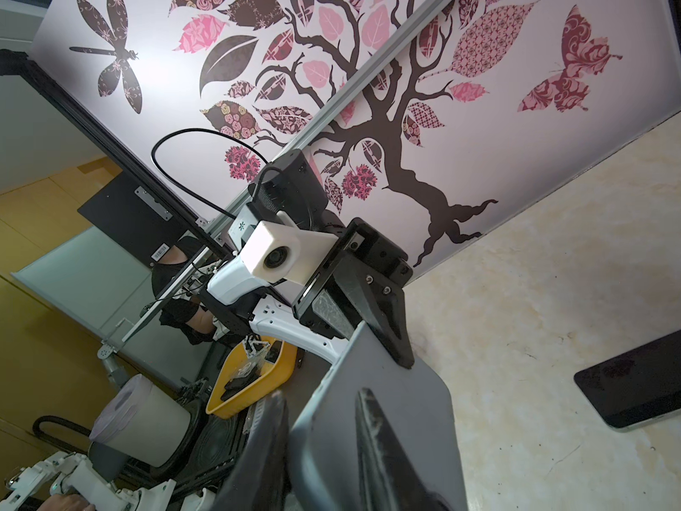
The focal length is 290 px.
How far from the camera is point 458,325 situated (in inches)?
23.08

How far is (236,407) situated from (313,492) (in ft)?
2.937

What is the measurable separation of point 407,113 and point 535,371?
0.508 m

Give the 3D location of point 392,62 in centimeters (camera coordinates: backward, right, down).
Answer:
(-58.2, 10.4, -37.2)

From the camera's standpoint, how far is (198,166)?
0.668m

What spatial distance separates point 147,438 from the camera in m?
1.150

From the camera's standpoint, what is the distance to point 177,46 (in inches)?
21.66

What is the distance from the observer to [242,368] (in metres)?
0.986

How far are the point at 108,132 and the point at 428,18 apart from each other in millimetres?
727

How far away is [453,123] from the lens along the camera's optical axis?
0.645 metres

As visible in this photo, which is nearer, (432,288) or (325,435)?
(325,435)

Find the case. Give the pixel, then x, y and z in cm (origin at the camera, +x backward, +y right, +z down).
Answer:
(416,419), at (-15.2, 3.8, 7.7)

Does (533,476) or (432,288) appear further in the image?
(432,288)

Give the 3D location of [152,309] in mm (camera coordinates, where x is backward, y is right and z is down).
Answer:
(-819, -560, 149)

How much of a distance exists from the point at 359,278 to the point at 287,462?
0.142 meters

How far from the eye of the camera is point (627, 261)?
1.544 feet

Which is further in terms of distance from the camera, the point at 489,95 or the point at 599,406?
the point at 489,95

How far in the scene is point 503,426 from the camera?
434 millimetres
